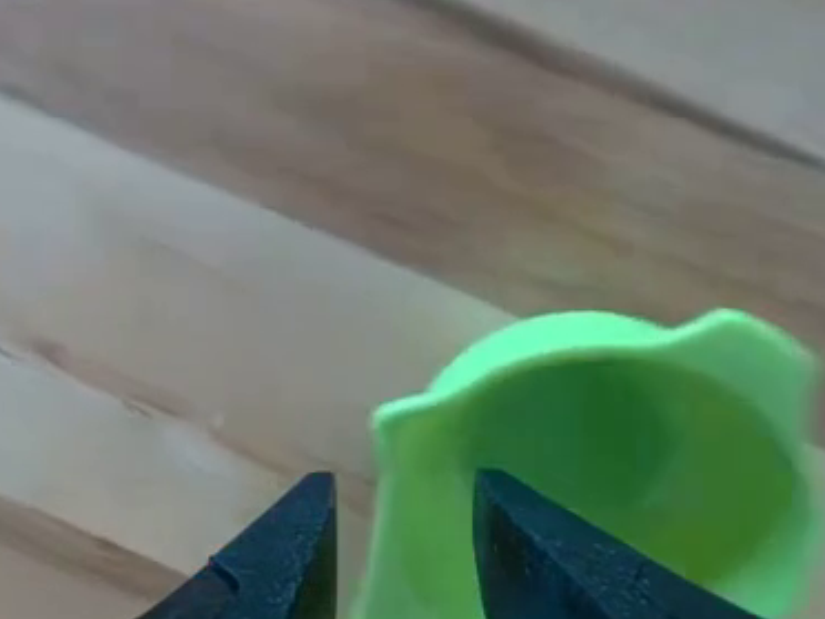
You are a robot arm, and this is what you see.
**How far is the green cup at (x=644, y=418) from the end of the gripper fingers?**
My estimate: 4.7 cm.

